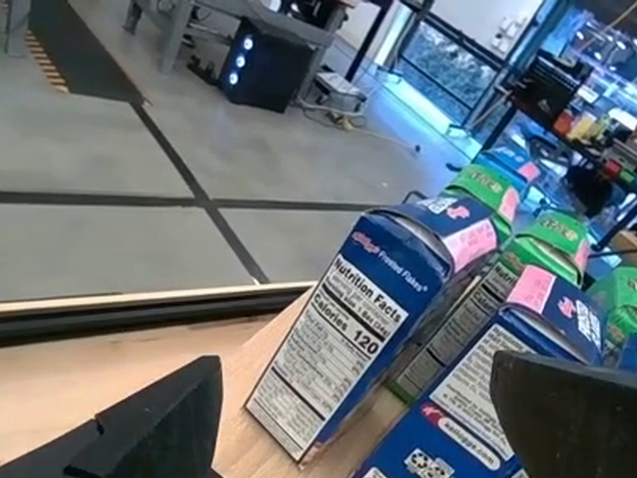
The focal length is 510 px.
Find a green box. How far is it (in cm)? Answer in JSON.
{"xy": [547, 246], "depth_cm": 24.9}
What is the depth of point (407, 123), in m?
3.551
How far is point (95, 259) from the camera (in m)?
1.434
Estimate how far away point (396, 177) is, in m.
2.854
